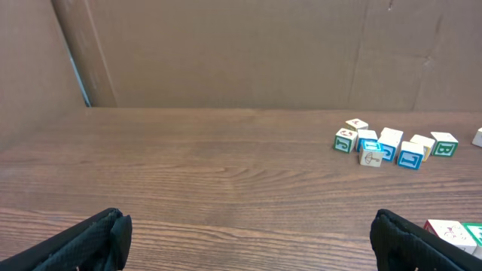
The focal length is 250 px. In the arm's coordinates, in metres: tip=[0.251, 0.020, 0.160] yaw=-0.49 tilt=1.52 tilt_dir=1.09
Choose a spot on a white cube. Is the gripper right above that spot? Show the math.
White cube: pixel (449, 229)
Where the gripper would land: below the picture
Gap right in the picture: about 0.206 m
Gap up in the picture: about 0.103 m
Picture right, in the arm's axes = (cos(yaw), sin(yaw)) = (cos(-0.49), sin(-0.49)) = (0.882, -0.471)
Picture up, in the arm's axes = (-sin(yaw), cos(yaw)) = (0.471, 0.882)
Move = gap right * picture right + gap up * picture up = 0.206 * (0.882, -0.471) + 0.103 * (0.471, 0.882) = (0.230, -0.006) m
Target = tip + move = (0.251, 0.020) + (0.230, -0.006) = (0.481, 0.014) m
Length of the move = sqrt(0.230^2 + (-0.006)^2) = 0.230 m
Lined up (within 0.02 m)? 0.230 >= 0.02, so no
